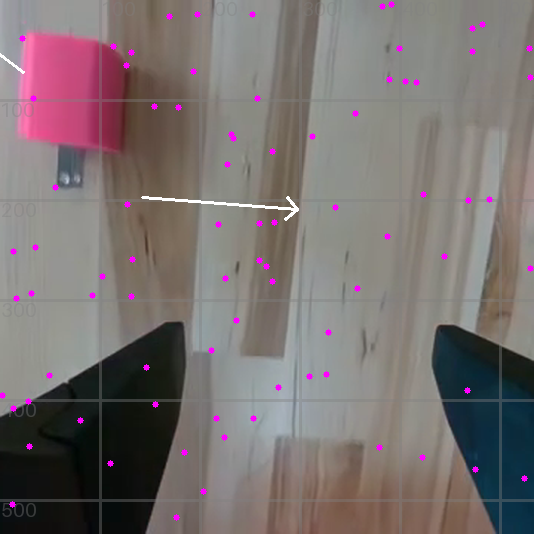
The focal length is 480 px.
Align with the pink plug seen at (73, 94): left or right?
left
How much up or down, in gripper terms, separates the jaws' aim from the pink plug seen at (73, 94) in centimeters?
5.6 up
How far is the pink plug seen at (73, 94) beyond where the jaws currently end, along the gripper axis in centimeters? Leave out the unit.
8.8
